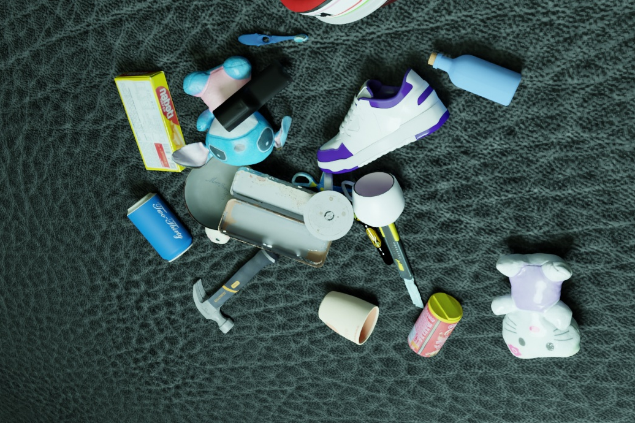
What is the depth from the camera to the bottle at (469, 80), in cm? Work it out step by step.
Edge pixels: (429, 57), (516, 91)
Real span across the view ~ 13.4 cm
Apparent span = sqrt((516 - 429)**2 + (91 - 57)**2) = 93 px
Focal length ~ 560 px
Depth = focal length * real span / apparent span = 560 * 13.4 / 93 = 80.7 cm
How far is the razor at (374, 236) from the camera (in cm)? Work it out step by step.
Edge pixels: (354, 213), (389, 265)
Real span across the view ~ 11.8 cm
Apparent span = sqrt((389 - 354)**2 + (265 - 213)**2) = 63 px
Depth = focal length * real span / apparent span = 560 * 11.8 / 63 = 104.9 cm
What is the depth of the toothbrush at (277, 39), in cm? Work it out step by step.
Edge pixels: (238, 39), (308, 39)
Real span across the view ~ 11.6 cm
Apparent span = 308 - 238 = 70 px
Depth = focal length * real span / apparent span = 560 * 11.6 / 70 = 92.8 cm
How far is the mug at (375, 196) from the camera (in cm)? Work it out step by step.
Edge pixels: (378, 172), (378, 227)
Real span across the view ~ 9.6 cm
Apparent span = 227 - 172 = 55 px
Depth = focal length * real span / apparent span = 560 * 9.6 / 55 = 97.7 cm
